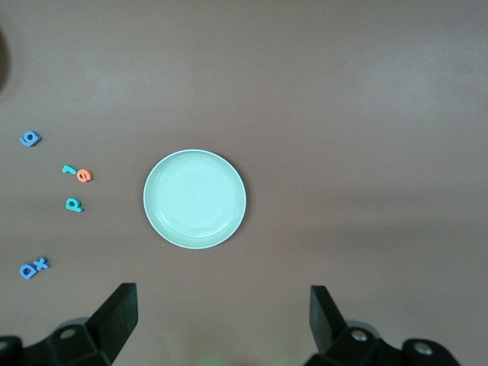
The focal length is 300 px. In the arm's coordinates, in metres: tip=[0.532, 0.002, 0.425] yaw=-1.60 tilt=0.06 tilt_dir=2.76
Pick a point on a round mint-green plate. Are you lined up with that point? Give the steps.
Round mint-green plate: pixel (194, 188)
Going straight down, the gripper lands at: (242, 177)
Offset right in the picture ≈ -0.096 m
Offset up in the picture ≈ -0.021 m
Picture right, in the arm's axes = (cos(yaw), sin(yaw)) = (cos(-1.60), sin(-1.60)) = (-0.029, -1.000)
Picture up, in the arm's axes = (-sin(yaw), cos(yaw)) = (1.000, -0.029)
Move = offset right * picture right + offset up * picture up = -0.096 * (-0.029, -1.000) + (-0.021) * (1.000, -0.029) = (-0.018, 0.097) m
Goal = tip + move = (0.532, 0.002) + (-0.018, 0.097) = (0.514, 0.099) m
Distance to move = sqrt((-0.018)^2 + 0.097^2) = 0.099 m
Lined up (within 0.02 m)? 0.099 >= 0.02, so no
